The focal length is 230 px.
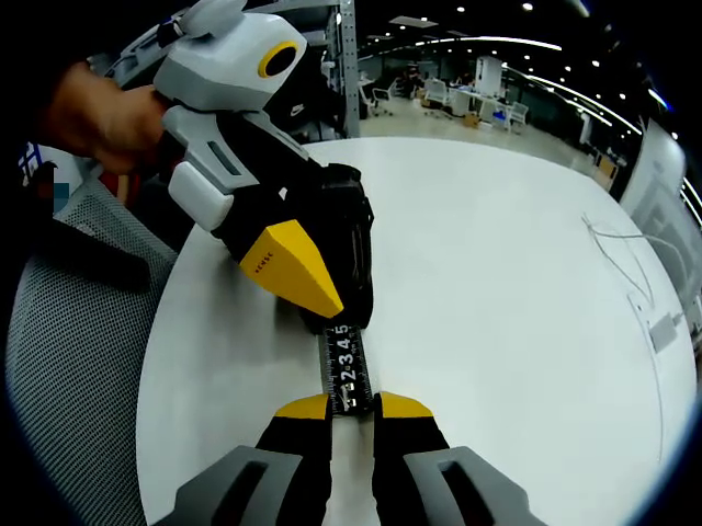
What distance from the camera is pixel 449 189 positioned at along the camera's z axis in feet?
0.870

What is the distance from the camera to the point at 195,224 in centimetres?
25.6

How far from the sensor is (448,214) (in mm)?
230

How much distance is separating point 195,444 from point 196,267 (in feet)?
0.563

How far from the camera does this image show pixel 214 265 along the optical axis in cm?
20.4

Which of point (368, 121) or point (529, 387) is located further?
point (368, 121)

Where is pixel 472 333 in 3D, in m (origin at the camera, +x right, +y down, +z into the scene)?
(0.083, 0.039, 0.146)

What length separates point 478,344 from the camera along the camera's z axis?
141mm

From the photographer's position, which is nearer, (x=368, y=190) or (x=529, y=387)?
(x=529, y=387)

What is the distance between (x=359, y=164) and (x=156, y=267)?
0.996ft

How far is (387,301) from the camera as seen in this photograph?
0.166m

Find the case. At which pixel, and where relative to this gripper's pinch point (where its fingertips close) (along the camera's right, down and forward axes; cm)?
[342,247], offset (-1.0, -7.8, -0.5)

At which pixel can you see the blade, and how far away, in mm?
(342, 363), 122 mm

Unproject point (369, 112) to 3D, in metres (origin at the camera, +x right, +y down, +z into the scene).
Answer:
(0.227, -2.549, 2.877)

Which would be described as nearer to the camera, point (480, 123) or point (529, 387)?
point (529, 387)

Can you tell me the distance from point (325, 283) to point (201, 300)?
0.469 ft

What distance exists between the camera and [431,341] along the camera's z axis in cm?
14.5

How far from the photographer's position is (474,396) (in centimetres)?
11.9

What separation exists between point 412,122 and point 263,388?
3558mm
